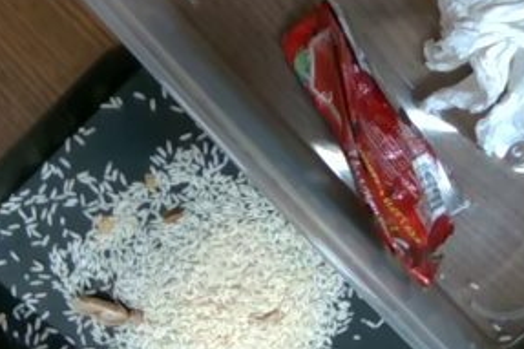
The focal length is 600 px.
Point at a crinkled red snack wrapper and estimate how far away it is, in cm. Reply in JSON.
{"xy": [409, 194], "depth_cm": 29.1}
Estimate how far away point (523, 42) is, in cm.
24.4
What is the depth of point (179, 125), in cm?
30.1
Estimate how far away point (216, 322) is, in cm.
32.2
